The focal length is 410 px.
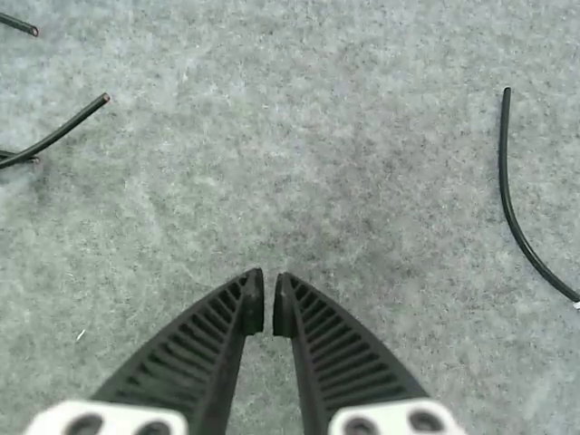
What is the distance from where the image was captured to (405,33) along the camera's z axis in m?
0.231

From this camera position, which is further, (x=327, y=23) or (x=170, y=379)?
(x=327, y=23)

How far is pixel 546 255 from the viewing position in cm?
20.7

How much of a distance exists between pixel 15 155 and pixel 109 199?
0.042 metres

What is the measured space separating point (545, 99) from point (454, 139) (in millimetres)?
66

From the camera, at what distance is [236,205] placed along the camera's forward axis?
0.190 m

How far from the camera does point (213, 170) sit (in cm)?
19.3

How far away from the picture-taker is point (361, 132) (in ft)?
0.689

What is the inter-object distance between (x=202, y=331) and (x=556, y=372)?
177mm

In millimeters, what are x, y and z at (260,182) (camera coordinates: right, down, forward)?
(-12, -14, 195)

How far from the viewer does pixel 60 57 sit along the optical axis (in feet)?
0.647

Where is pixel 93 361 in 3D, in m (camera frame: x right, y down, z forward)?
(-0.076, 0.059, 0.164)

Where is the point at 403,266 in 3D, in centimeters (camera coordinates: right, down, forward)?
(5.5, 2.5, 19.4)

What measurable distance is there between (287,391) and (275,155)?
106 millimetres

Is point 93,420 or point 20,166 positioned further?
point 20,166

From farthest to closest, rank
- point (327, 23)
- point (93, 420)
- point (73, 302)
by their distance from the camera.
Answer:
point (327, 23) → point (73, 302) → point (93, 420)

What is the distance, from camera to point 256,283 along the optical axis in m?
0.125

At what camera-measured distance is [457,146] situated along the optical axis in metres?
0.217

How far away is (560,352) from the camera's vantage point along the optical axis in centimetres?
19.4

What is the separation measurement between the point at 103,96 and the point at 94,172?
0.119ft

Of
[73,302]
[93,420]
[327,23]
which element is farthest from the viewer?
[327,23]

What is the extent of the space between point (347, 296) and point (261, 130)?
8.9 centimetres
